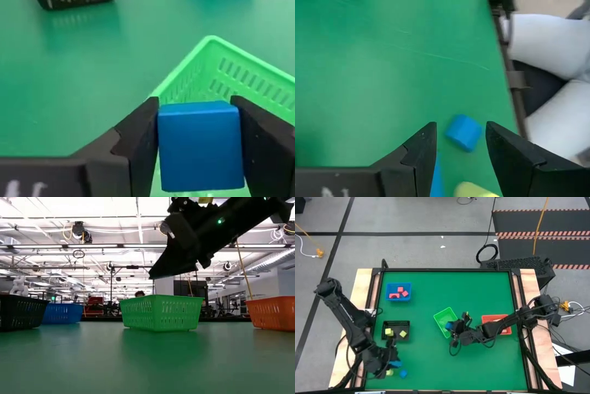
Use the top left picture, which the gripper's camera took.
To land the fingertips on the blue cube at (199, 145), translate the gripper 0.0 cm right, 0.1 cm down and 2.5 cm back.
